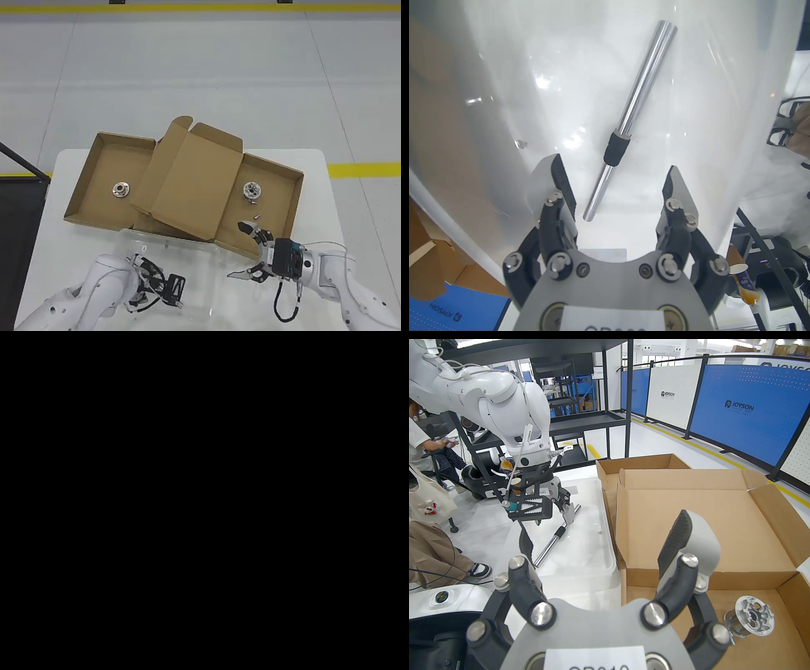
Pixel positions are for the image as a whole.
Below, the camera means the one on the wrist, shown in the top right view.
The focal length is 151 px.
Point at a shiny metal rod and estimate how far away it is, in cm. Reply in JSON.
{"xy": [641, 81], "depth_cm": 12.9}
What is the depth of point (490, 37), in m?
0.120
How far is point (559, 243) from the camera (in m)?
0.072
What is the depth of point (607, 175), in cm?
18.0
